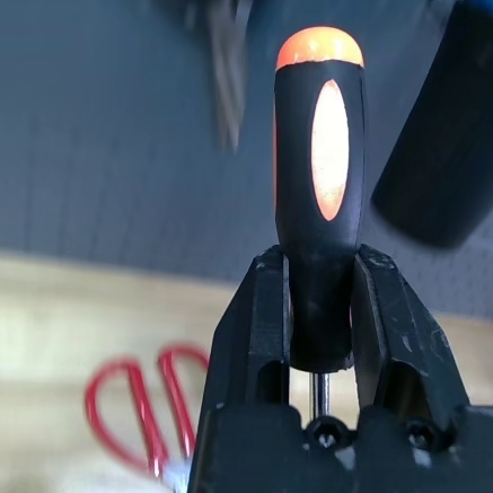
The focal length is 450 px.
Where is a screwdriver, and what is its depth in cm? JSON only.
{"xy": [319, 169], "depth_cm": 10.7}
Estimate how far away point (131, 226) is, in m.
0.355
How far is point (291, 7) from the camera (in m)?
0.246
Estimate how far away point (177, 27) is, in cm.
24.6
